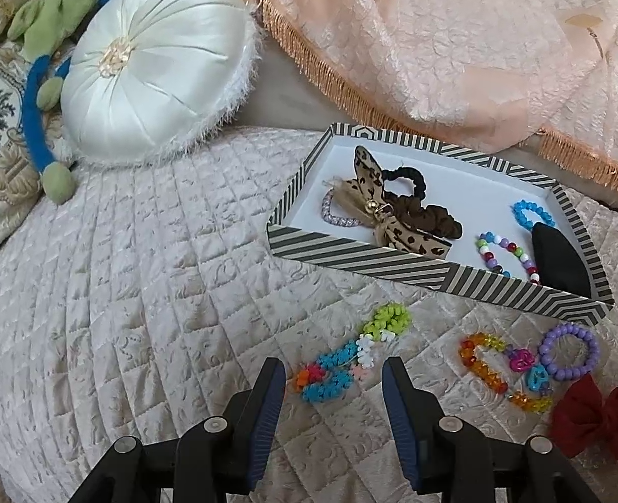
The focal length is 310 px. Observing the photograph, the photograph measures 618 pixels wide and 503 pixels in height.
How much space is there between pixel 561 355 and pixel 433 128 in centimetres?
34.2

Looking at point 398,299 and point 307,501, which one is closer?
point 307,501

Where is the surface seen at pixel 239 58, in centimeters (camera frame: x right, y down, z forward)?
(-10.3, -27.7, 37.5)

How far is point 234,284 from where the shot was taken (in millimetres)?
249

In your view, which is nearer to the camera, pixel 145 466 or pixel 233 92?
pixel 145 466

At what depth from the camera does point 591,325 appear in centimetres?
20.1

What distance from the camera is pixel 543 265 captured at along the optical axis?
0.778ft

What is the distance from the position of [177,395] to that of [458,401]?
0.189 meters

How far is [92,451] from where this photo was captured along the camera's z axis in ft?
0.474

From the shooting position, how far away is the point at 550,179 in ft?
1.072

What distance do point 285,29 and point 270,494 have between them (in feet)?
1.843

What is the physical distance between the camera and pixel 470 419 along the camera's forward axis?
6.25 inches

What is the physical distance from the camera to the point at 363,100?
1.443 feet

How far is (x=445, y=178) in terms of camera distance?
0.359 meters

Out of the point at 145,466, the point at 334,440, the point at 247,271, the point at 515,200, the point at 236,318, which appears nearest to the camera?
the point at 145,466

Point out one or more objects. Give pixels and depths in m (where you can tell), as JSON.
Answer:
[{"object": "striped tray", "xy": [364, 256], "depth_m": 0.235}, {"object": "orange bead bracelet", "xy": [486, 363]}, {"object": "purple bead bracelet", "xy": [567, 357]}, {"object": "peach fringed cloth", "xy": [486, 28]}, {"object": "green-blue flower bracelet", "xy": [352, 356]}, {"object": "red bow", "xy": [596, 424]}]

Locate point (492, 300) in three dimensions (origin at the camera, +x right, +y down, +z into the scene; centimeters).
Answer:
(15.3, 3.8, 22.5)

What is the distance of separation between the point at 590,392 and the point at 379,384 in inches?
6.48
